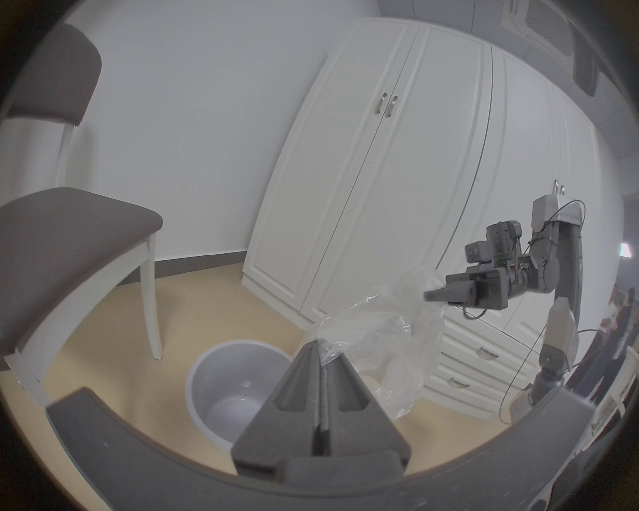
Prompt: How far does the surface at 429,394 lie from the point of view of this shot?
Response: 56 cm.

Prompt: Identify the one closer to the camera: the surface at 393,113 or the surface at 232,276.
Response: The surface at 393,113.

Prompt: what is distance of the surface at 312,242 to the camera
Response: 71 cm.

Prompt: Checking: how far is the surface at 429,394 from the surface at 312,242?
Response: 88 cm.

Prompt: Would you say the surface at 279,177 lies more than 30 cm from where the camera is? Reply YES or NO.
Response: YES.

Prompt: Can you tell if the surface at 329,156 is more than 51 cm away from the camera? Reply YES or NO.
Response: YES.

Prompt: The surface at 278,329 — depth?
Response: 73 cm.

